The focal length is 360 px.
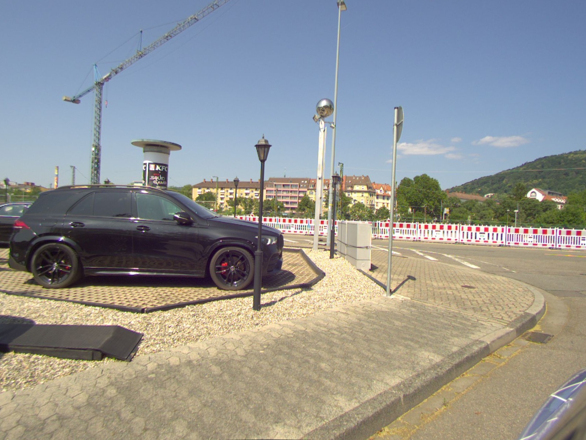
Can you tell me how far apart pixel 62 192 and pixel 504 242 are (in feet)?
68.0

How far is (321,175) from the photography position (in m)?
11.3

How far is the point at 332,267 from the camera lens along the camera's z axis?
876 cm

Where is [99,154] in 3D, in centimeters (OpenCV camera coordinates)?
(-3711, -1212, 6756)

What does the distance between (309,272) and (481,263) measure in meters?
7.89

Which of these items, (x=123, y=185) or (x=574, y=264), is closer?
(x=123, y=185)

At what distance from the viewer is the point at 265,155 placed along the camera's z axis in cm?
489

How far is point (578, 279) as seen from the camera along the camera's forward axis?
9.83m

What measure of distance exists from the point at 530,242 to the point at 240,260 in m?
18.7

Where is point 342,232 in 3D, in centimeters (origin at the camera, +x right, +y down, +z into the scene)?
(138, 33, 1039)

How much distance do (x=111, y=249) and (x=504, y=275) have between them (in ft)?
33.2

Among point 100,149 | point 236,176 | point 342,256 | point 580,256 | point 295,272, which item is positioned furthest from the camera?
point 100,149

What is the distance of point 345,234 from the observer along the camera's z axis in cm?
1004

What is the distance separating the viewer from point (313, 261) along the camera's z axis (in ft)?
30.5

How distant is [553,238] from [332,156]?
12922 millimetres

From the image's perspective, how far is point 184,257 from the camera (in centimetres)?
603

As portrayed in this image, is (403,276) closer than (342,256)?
Yes

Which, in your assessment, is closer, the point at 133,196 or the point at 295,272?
the point at 133,196

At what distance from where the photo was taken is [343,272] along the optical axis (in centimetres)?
808

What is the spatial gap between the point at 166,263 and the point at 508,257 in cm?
1345

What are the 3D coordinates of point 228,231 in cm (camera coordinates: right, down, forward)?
(-111, 20, 620)

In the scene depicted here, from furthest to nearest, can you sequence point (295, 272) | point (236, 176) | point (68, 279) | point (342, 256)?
point (236, 176)
point (342, 256)
point (295, 272)
point (68, 279)

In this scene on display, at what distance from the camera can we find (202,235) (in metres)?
6.11
